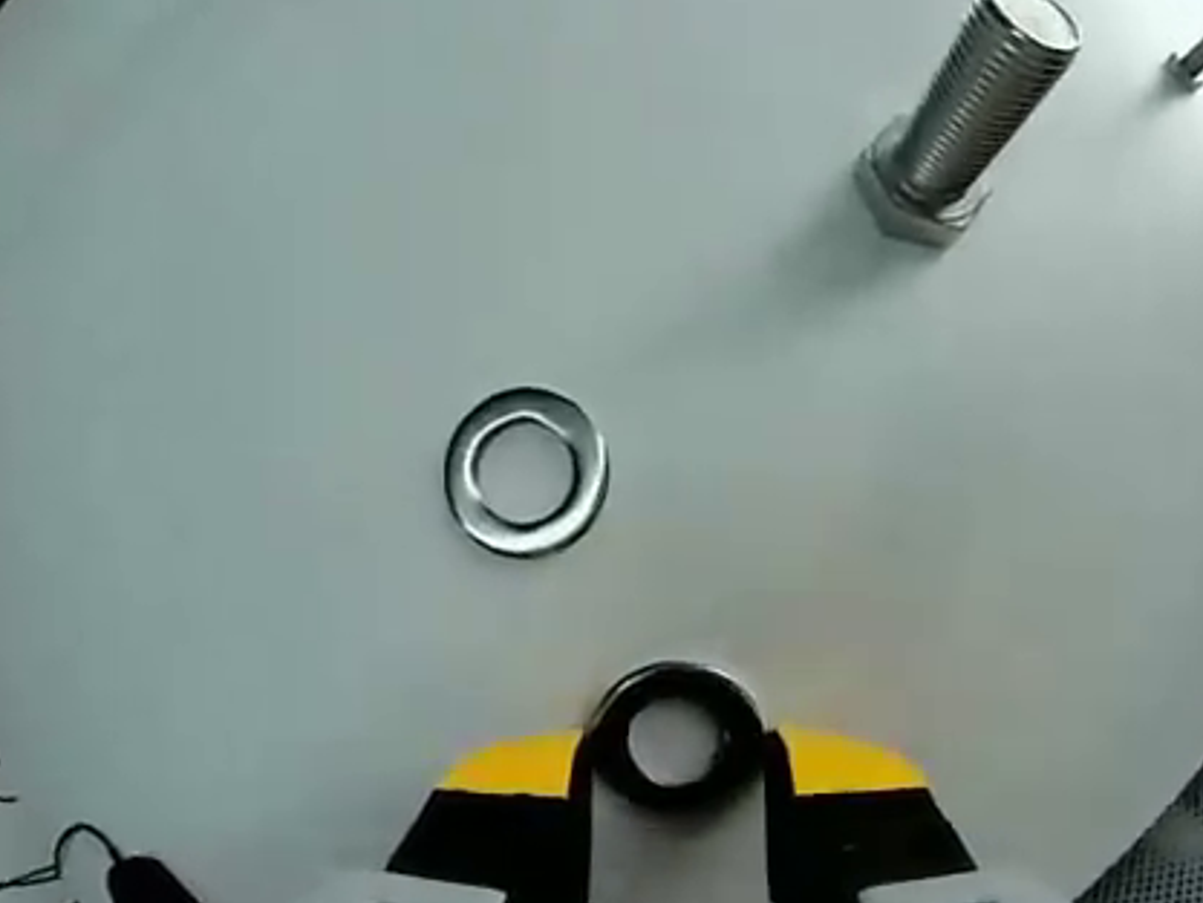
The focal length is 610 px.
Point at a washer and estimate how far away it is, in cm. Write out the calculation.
Position in the image: (543, 408)
Opposite edges: (526, 388), (526, 558)
Size in pixels = 558 - 388 = 170 px
Physical size: about 3.7 cm
Depth = focal length * physical size / size in pixels = 610 * 3.7 / 170 = 13.3 cm
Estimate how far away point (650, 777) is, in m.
0.124
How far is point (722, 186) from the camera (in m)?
0.133
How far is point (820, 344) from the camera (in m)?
0.130
